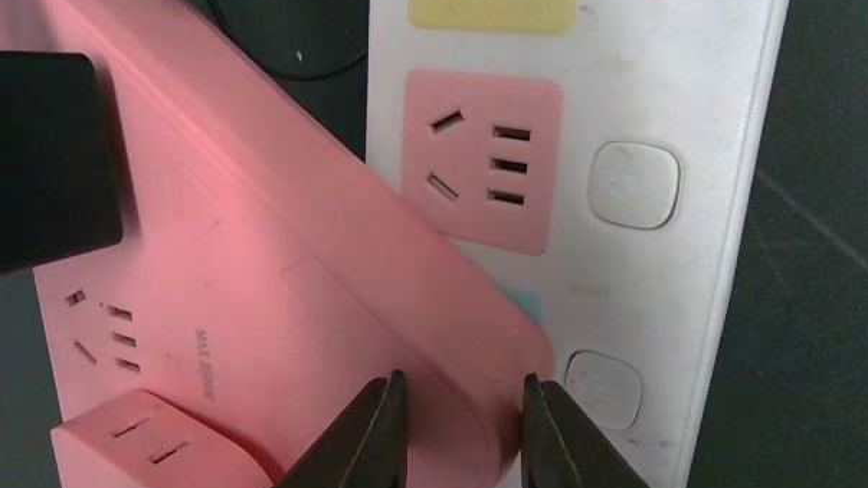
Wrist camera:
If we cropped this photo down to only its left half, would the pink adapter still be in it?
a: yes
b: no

a

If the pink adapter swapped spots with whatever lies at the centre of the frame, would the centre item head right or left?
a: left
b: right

a

